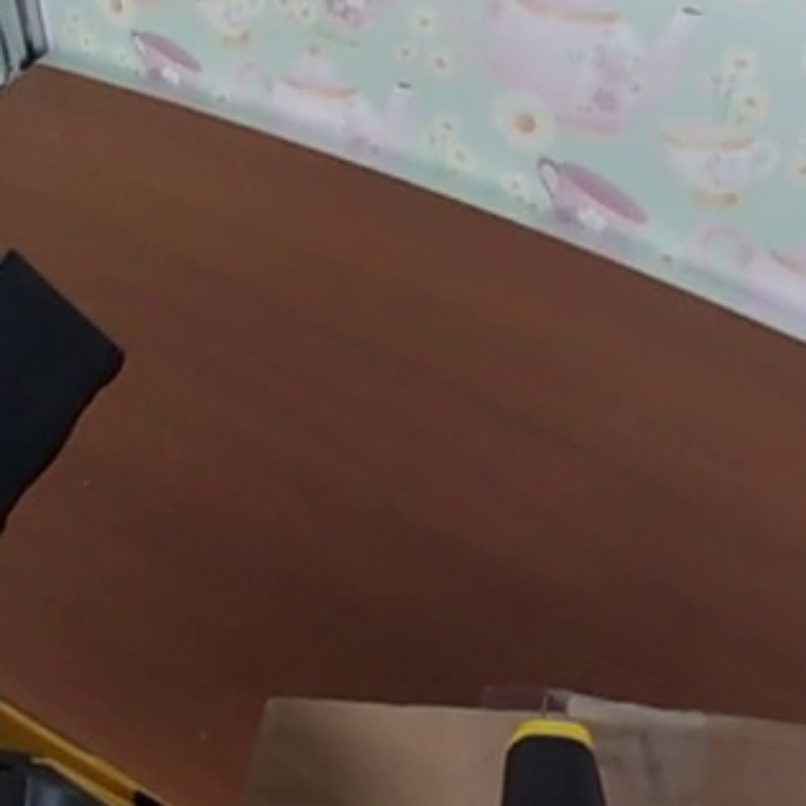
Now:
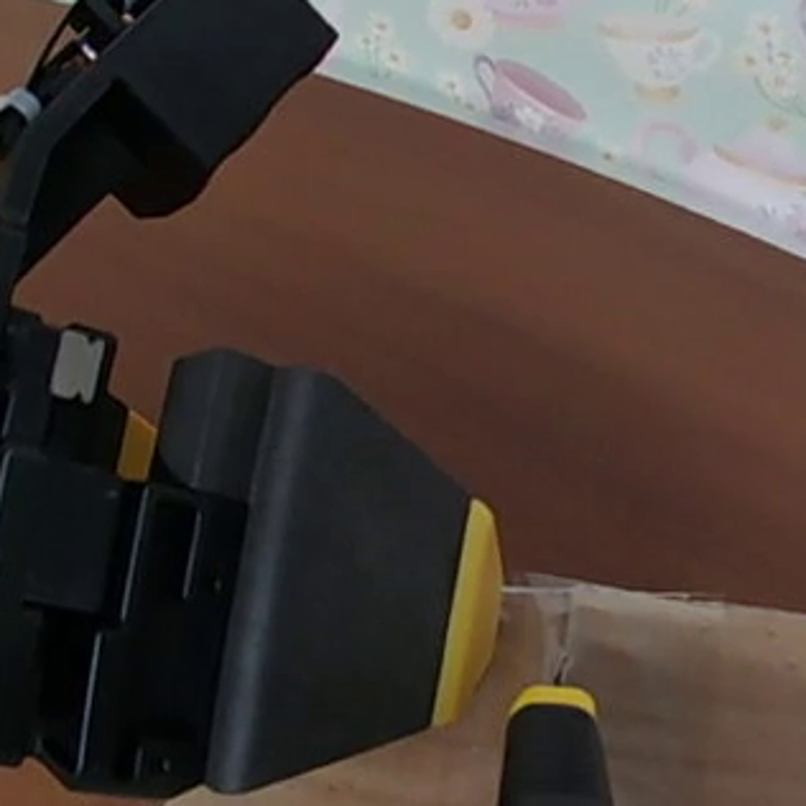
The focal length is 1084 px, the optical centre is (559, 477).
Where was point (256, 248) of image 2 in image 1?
[327, 352]
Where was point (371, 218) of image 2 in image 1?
[438, 323]
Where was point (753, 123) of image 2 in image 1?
out of view
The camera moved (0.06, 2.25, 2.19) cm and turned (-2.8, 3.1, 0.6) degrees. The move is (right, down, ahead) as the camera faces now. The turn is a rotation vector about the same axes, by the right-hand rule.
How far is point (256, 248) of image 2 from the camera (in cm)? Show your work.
Match in image 1: (327, 352)
Lens distortion: too large to triangulate
Depth ≈ 47.3 cm
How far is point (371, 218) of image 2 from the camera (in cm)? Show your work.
Match in image 1: (438, 323)
Lens distortion: too large to triangulate
Depth ≈ 49.2 cm
